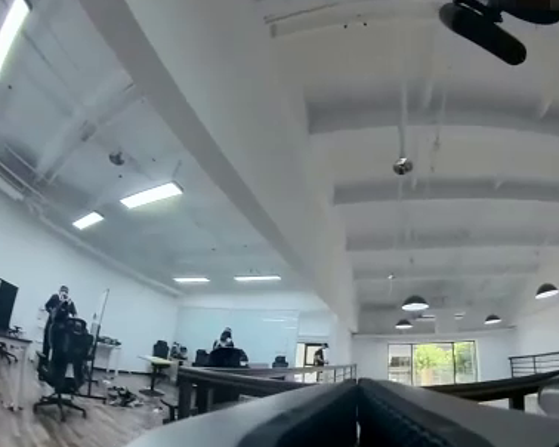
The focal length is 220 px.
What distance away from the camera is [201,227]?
4634mm

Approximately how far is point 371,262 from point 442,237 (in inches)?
69.26

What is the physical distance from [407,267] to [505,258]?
92.99 inches

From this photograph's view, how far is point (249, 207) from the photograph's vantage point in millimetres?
1745

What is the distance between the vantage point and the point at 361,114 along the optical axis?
236.2 cm

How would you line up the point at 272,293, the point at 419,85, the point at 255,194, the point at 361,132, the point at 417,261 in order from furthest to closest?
the point at 272,293 → the point at 417,261 → the point at 361,132 → the point at 419,85 → the point at 255,194

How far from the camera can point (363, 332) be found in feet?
17.298

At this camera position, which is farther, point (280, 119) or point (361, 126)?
point (361, 126)

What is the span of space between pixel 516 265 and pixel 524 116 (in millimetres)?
3946

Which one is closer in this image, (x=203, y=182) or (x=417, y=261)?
(x=203, y=182)

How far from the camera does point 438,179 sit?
2812 mm

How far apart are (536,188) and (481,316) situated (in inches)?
150.09

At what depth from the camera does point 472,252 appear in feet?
11.382

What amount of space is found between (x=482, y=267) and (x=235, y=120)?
5.561 m

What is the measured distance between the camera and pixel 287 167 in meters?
2.119

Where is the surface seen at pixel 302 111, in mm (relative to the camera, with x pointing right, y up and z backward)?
(200, 1236, -2439)

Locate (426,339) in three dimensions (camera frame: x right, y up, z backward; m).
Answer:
(3.685, -2.965, -4.345)

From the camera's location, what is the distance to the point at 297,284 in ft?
16.891

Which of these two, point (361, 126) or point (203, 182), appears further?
point (203, 182)

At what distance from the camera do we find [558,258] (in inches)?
91.06

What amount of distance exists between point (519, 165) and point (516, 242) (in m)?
2.001

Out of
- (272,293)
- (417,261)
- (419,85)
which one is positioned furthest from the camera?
(272,293)

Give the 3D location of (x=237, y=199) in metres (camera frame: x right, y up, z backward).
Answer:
(-0.301, 0.175, -1.675)
